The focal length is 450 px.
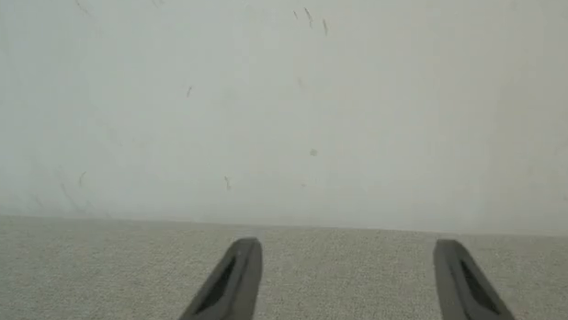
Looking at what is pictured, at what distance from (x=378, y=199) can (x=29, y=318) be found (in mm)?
394

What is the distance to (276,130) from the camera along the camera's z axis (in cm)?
59.1

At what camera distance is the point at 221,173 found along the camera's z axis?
0.639 metres

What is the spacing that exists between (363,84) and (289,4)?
122 millimetres

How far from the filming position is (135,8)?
22.82 inches

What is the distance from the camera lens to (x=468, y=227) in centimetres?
56.9

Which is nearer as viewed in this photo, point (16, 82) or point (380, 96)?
point (380, 96)

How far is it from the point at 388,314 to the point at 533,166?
313 mm

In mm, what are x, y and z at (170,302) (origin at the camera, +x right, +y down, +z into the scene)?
(-89, 113, 367)

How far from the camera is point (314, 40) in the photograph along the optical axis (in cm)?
53.3

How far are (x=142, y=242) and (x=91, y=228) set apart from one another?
0.087 metres

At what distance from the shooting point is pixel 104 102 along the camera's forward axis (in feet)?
2.112

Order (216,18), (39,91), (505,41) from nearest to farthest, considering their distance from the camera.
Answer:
(505,41) → (216,18) → (39,91)

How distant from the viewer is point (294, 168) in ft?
1.988

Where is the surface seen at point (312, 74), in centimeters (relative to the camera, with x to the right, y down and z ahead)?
(3.4, -10.2, 55.0)

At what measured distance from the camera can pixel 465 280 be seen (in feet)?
0.282

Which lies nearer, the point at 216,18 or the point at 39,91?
the point at 216,18

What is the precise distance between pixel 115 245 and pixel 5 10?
1.174ft

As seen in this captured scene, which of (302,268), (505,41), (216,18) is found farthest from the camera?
(216,18)

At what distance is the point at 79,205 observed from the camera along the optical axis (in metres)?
0.730

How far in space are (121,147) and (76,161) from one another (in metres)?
0.082

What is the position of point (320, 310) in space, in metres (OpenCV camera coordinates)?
(0.027, 0.114, 0.338)

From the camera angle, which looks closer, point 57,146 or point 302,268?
point 302,268
